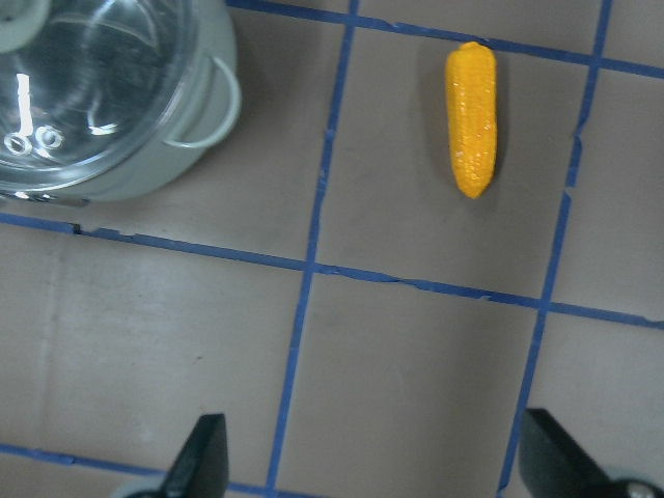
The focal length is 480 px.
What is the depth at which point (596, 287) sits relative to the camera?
0.476 meters

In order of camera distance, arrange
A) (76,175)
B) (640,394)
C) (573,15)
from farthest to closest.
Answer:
1. (640,394)
2. (573,15)
3. (76,175)

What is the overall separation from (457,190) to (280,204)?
0.172m

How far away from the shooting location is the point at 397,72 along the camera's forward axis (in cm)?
45.9

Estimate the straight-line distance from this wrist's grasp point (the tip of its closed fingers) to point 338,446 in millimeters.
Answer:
361

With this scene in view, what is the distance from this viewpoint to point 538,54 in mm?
457

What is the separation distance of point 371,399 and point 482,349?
0.401 ft

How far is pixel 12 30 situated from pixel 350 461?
0.456m

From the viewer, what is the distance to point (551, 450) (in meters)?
0.123

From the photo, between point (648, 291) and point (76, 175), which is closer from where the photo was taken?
point (76, 175)

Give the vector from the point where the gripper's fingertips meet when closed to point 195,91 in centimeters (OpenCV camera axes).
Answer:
(-11.1, -17.0, 18.5)

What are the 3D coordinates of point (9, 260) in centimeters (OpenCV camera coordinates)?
(-32.1, 1.2, 47.5)

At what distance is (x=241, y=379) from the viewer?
485mm

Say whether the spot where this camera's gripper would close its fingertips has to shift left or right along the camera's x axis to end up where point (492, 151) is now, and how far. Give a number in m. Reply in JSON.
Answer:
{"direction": "right", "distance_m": 0.129}

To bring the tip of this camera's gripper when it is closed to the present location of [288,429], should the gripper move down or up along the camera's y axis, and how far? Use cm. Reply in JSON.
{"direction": "down", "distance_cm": 12.5}

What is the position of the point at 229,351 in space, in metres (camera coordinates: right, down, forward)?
(-0.104, 0.102, 0.483)

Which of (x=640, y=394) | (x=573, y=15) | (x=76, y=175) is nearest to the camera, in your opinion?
(x=76, y=175)

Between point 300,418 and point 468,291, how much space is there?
0.212 meters

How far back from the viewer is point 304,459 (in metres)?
0.492

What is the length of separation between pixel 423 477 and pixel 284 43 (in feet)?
1.484

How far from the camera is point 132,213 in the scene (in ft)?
1.546

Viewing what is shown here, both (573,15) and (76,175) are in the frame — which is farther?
(573,15)

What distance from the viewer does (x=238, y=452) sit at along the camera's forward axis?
492 mm

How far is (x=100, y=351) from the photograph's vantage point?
1.585 feet

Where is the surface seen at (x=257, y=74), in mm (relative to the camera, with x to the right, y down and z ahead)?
(-73, -166, 459)

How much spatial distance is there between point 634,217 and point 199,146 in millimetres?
411
